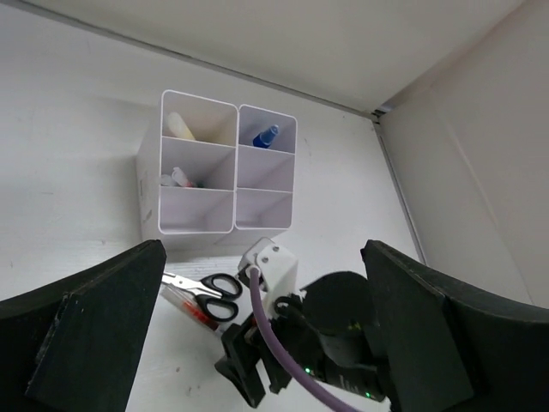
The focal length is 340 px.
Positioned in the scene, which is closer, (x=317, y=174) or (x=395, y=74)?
(x=317, y=174)

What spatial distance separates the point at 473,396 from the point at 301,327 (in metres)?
0.26

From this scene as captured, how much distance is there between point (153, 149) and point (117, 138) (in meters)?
0.11

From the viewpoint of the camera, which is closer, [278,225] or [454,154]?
[278,225]

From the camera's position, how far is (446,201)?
802 millimetres

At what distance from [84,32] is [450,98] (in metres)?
0.78

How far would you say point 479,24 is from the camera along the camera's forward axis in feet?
2.21

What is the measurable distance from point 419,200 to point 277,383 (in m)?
0.66

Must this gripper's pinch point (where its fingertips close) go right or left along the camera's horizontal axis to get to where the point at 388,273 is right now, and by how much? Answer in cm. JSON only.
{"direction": "right", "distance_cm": 4.6}

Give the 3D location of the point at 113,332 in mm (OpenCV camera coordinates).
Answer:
(-51, 38, 105)

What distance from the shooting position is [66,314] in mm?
82

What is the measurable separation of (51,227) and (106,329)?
1.113 feet

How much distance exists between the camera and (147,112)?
0.51 metres

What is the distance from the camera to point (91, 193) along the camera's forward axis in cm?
41.2

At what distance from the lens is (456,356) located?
0.07m

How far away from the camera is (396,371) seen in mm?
113

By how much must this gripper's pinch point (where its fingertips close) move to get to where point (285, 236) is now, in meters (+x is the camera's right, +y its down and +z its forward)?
(0.020, 0.026, 0.412)

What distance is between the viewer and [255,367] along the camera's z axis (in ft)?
1.13

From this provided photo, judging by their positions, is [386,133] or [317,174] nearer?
[317,174]

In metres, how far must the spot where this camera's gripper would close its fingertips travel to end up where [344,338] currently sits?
0.14

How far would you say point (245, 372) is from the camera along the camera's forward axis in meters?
0.33

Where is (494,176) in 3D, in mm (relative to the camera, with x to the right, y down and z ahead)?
(474, -75, 724)

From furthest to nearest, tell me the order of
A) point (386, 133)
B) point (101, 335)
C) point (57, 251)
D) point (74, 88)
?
point (386, 133)
point (74, 88)
point (57, 251)
point (101, 335)

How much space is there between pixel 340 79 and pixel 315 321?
2.127ft

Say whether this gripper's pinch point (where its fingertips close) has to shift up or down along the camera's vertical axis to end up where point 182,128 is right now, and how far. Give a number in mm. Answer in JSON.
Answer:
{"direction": "up", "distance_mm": 110}

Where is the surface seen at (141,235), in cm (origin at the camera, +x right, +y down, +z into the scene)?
(-17.3, 3.2, 42.6)

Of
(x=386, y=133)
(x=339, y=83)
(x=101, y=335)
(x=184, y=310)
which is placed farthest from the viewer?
(x=386, y=133)
